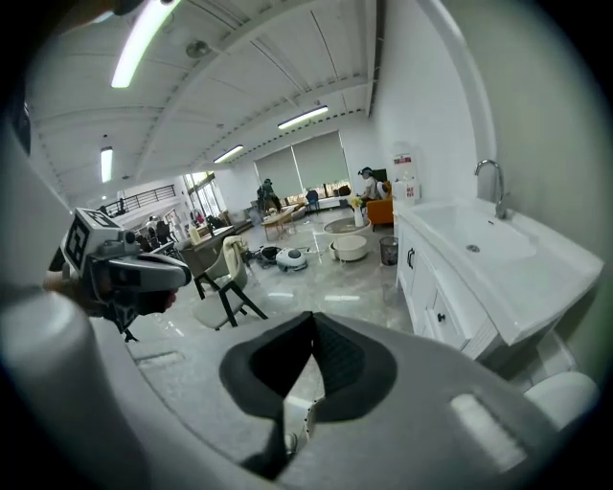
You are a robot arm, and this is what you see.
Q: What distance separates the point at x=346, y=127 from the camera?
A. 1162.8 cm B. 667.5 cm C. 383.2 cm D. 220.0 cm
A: C
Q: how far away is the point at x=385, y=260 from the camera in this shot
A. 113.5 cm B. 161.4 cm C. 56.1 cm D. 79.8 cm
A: B
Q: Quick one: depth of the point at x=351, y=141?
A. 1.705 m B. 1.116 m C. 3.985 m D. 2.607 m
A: C
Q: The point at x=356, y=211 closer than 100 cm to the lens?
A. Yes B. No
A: B
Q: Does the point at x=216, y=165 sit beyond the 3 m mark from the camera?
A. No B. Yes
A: B
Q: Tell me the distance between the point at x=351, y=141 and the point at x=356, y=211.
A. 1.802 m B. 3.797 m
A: B
